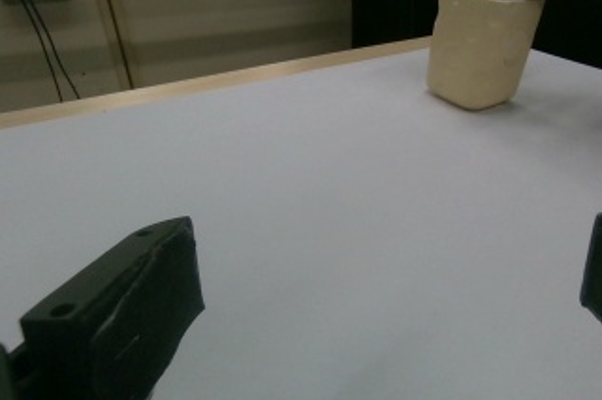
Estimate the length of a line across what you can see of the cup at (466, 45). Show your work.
True span ≈ 9.9 cm
Edges: (431, 39), (527, 56)
Apparent span = √((527 - 431)² + (56 - 39)²) = 97 px
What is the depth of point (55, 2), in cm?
113.4
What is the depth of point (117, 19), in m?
1.259
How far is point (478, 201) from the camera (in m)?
0.296
